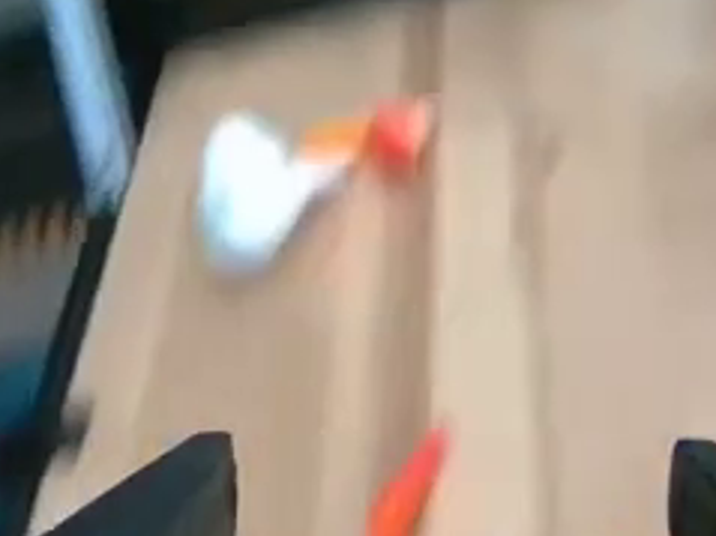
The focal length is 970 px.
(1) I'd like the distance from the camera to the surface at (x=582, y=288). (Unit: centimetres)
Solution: about 38.5cm
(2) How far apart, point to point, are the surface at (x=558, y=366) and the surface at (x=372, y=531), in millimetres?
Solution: about 94mm
